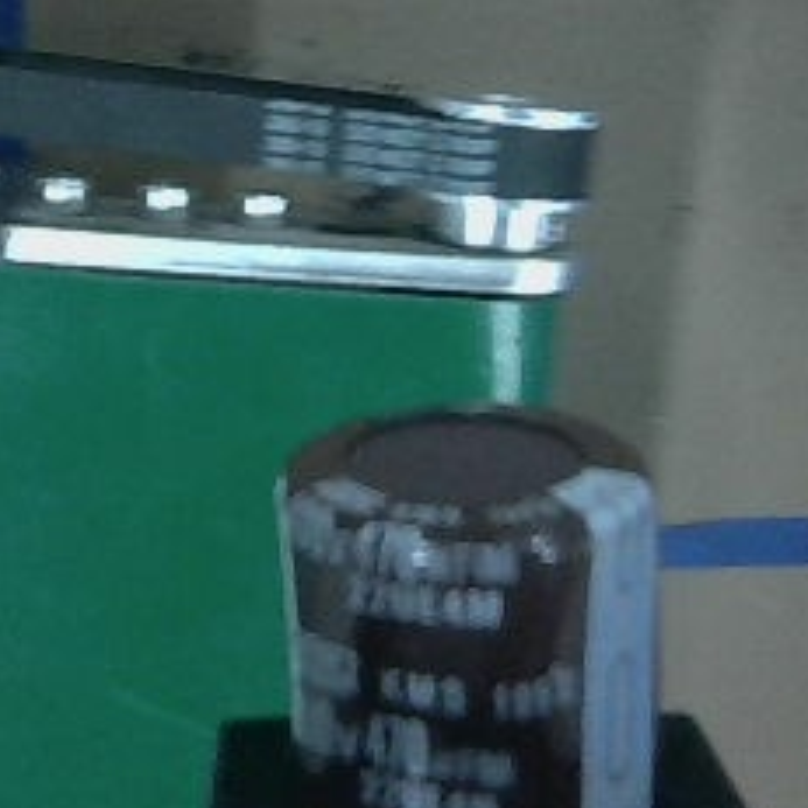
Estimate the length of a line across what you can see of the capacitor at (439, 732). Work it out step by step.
Actual size ≈ 2.9 cm
Edges: (292, 732), (652, 732)
Size in the image = 652 - 292 = 360 px
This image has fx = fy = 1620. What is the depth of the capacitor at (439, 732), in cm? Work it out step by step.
Depth = focal length × actual size / size in the image = 1620 × 2.9 / 360 = 13.1 cm
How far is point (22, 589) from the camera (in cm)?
22.7
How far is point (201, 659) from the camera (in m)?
0.230
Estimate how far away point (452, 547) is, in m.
0.122
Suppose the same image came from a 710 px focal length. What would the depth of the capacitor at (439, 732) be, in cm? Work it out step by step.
Depth = focal length × actual size / size in the image = 710 × 2.9 / 360 = 5.7 cm
